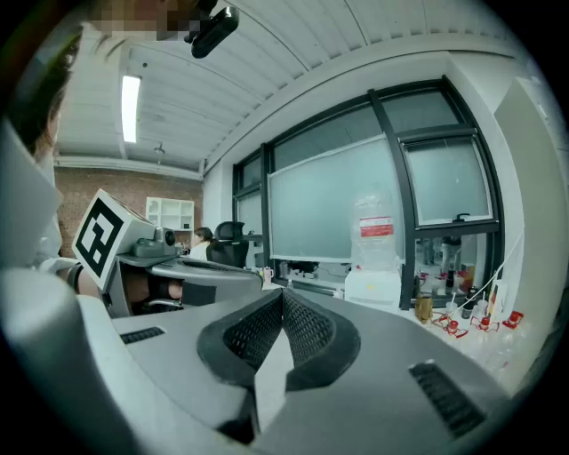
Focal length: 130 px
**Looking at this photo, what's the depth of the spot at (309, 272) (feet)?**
Looking through the camera, the spot at (309, 272) is about 5.3 ft away.

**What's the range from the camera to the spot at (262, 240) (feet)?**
The distance between the lens and the spot at (262, 240) is 6.4 ft.

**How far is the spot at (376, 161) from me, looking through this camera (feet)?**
The depth at the spot at (376, 161) is 3.5 ft.

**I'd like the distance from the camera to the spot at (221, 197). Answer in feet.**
The distance from the camera to the spot at (221, 197) is 7.8 ft.

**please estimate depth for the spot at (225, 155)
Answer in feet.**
Seen from the camera, the spot at (225, 155) lies at a depth of 7.5 ft.

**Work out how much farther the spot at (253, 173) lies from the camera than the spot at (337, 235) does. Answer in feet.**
The front-to-back separation from the spot at (337, 235) back to the spot at (253, 173) is 3.3 ft.

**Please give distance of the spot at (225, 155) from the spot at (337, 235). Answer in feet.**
The vector from the spot at (225, 155) to the spot at (337, 235) has a length of 7.9 ft.

